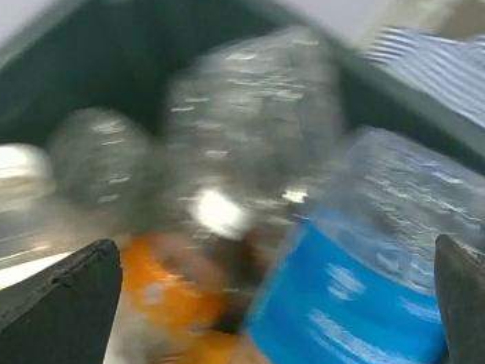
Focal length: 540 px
Operator: Hit the white cap at (11, 160) sideways toward the farthest side edge of the frame. Which way is that, left or right?
Robot: right
Operator: A vertical line starts at the photo's centre and slides sideways. To reach a side edge without ever crossing the dark green bin at (109, 46), which way should it slide, right or left?
Robot: right
